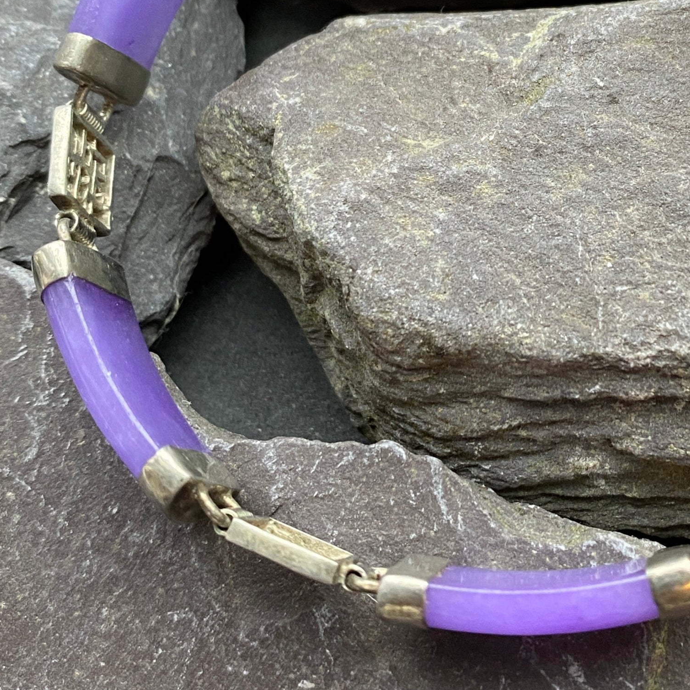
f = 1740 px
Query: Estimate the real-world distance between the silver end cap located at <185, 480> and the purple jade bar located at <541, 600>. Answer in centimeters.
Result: ~2.2cm.
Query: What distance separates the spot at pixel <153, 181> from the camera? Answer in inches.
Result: ~4.6in.
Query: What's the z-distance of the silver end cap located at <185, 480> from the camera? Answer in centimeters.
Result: ~10.0cm.
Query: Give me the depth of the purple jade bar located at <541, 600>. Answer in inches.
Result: ~3.8in.
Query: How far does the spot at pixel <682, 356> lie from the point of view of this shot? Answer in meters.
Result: ~0.101m.
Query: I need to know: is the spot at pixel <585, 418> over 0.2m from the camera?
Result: No.
